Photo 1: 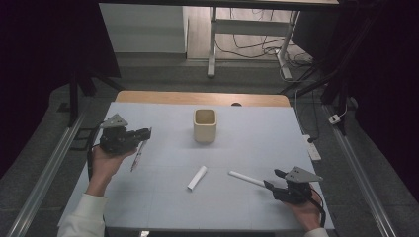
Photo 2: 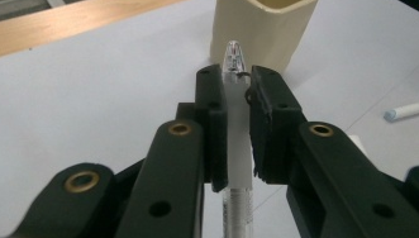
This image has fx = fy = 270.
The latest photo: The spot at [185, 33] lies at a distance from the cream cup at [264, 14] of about 15.8 centimeters.
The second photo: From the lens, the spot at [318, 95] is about 32.9 centimeters away.
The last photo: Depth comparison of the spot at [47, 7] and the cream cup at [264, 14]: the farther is the spot at [47, 7].
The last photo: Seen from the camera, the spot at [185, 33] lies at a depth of 37.0 centimeters.
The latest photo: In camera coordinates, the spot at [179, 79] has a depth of 32.0 centimeters.
